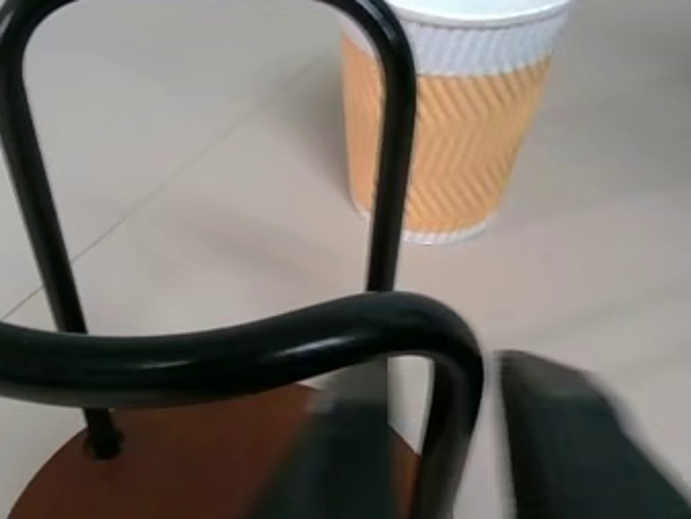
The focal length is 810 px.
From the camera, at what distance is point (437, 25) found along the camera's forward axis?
0.214 m

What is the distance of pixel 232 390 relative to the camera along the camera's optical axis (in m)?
0.068

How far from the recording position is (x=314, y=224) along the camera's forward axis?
0.921ft

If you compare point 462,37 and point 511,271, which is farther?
point 511,271

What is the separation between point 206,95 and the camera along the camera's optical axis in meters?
0.340

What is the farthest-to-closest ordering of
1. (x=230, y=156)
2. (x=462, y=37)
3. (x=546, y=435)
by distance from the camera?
(x=230, y=156) → (x=462, y=37) → (x=546, y=435)

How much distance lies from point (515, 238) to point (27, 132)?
0.189m

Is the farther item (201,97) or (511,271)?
(201,97)

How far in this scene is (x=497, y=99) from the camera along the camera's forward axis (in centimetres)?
23.4

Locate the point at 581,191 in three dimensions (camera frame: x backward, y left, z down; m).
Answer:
(-0.298, -0.087, -0.025)

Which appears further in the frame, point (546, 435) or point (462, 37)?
point (462, 37)

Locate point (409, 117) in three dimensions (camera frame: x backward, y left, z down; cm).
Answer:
(-12.9, -1.0, -2.2)

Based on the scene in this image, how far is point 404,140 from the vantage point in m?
0.132

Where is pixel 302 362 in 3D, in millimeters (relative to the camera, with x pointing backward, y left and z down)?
(-69, 4, 9)

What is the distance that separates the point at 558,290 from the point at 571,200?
1.92 inches

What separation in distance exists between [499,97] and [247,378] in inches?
7.20

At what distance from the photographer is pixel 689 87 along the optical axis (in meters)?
0.354

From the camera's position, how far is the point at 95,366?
0.068m

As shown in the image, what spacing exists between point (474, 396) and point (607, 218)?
22.4 cm

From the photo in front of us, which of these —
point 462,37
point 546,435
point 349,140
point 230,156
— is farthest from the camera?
point 230,156

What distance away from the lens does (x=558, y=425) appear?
0.075m

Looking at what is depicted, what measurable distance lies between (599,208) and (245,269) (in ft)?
0.424
